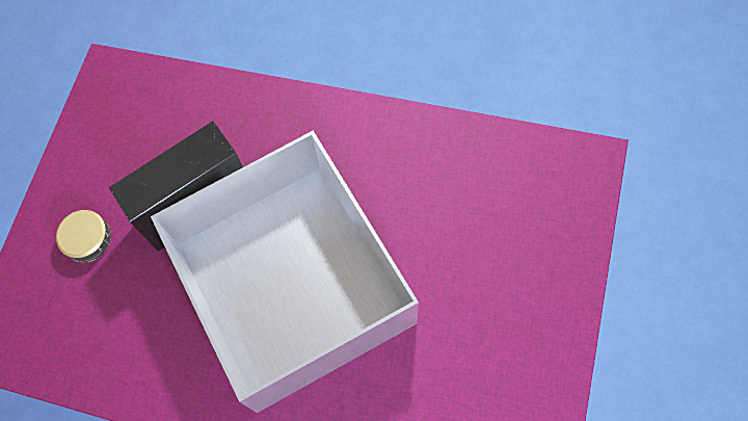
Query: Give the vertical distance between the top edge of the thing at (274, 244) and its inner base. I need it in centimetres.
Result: Roughly 12.1 cm
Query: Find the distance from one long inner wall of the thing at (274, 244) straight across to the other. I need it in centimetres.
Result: Roughly 27.1 cm
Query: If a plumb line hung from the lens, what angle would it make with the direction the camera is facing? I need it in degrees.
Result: Roughly 22 deg
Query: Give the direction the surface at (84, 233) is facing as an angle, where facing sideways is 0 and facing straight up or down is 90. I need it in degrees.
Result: Roughly 90 deg
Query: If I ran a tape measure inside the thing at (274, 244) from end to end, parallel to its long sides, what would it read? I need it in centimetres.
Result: Roughly 30.5 cm
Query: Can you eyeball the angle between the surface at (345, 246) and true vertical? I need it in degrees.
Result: Roughly 90 deg
